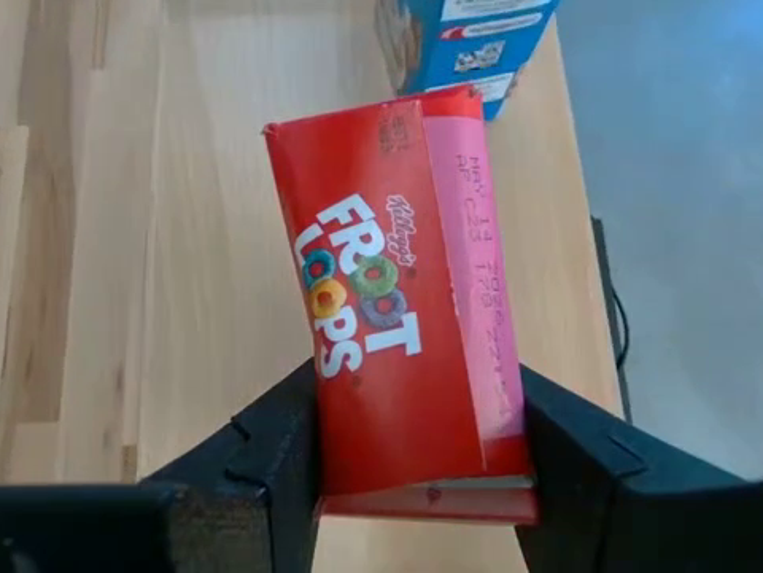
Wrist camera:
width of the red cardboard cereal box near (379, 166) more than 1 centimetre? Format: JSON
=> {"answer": true}
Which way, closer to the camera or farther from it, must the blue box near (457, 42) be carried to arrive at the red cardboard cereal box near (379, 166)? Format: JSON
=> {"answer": "closer"}
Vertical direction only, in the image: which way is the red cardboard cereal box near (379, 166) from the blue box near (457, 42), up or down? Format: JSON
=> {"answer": "down"}
